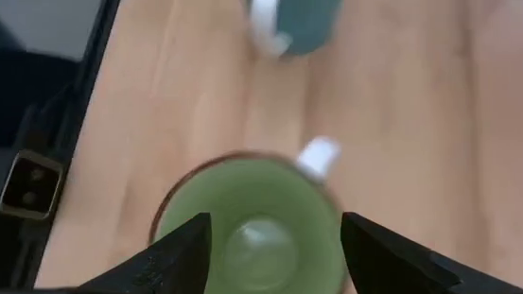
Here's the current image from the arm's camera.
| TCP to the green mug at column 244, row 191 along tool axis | 1.5 in |
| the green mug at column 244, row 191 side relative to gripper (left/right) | Left |
